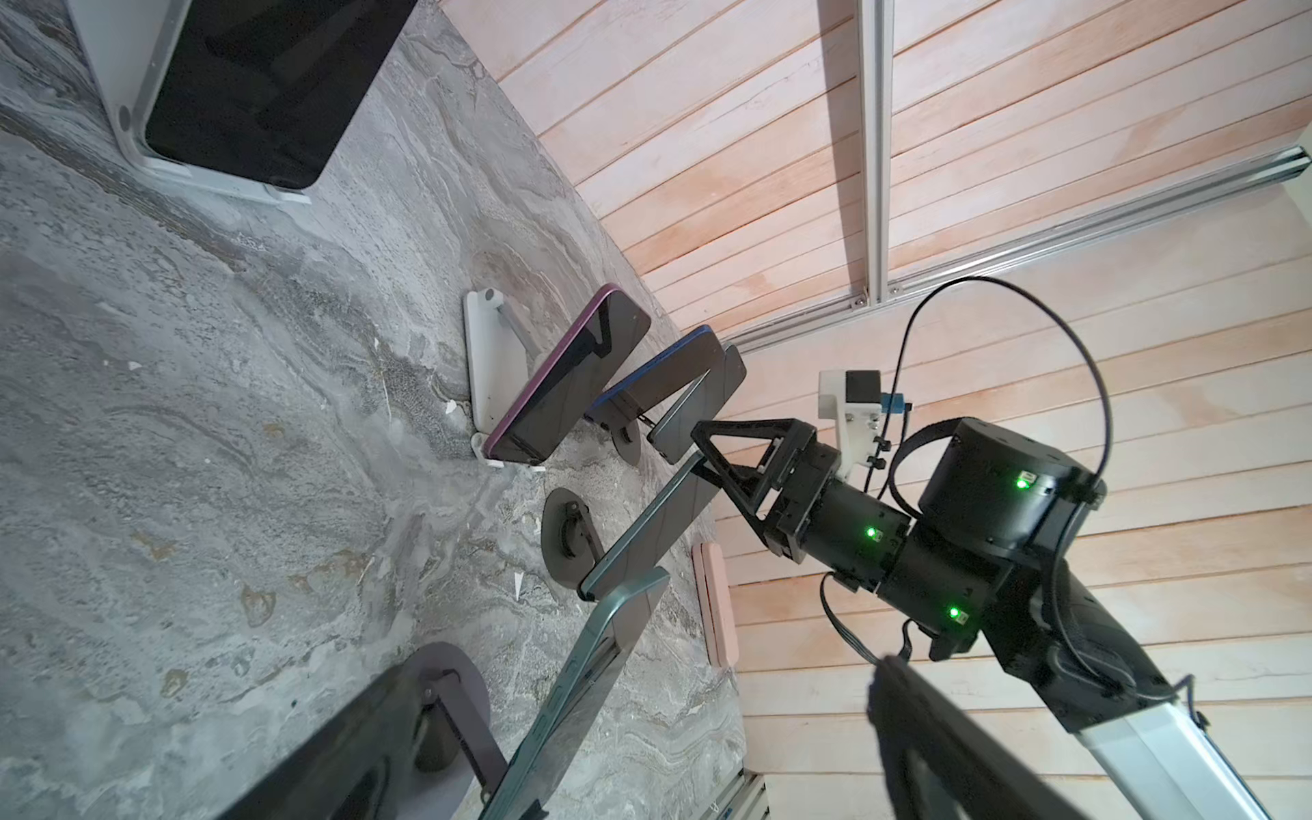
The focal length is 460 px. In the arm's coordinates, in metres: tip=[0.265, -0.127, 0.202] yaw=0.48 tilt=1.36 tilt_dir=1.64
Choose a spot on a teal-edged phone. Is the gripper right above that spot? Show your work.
Teal-edged phone: at (612, 630)
Spot straight below the gripper: (166, 740)
Error right in the image ≈ 0.085 m
Error up in the image ≈ 0.037 m
Image right, in the arm's axes = (cos(yaw), sin(yaw)) = (cos(0.48), sin(0.48)) = (0.887, 0.462)
Image up, in the arm's axes = (-sin(yaw), cos(yaw)) = (-0.462, 0.887)
Move = error right × image right + error up × image up = 0.085 × (0.887, 0.462) + 0.037 × (-0.462, 0.887) = (0.058, 0.072) m
New position = tip + move = (0.265, -0.127) + (0.058, 0.072) = (0.323, -0.055) m
Distance to move = √(0.058² + 0.072²) = 0.092 m
Lined up (within 0.02 m)? 0.092 ≥ 0.02, so no
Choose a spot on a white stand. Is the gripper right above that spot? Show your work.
White stand: at (116, 55)
Spot straight below the gripper: (166, 740)
Error right in the image ≈ -0.135 m
Error up in the image ≈ 0.217 m
Image right, in the arm's axes = (cos(yaw), sin(yaw)) = (cos(0.48), sin(0.48)) = (0.887, 0.462)
Image up, in the arm's axes = (-sin(yaw), cos(yaw)) = (-0.462, 0.887)
Move = error right × image right + error up × image up = -0.135 × (0.887, 0.462) + 0.217 × (-0.462, 0.887) = (-0.220, 0.130) m
New position = tip + move = (0.265, -0.127) + (-0.220, 0.130) = (0.045, 0.003) m
Distance to move = √((-0.220)² + 0.130²) = 0.256 m
Lined up (within 0.02 m)? 0.256 ≥ 0.02, so no
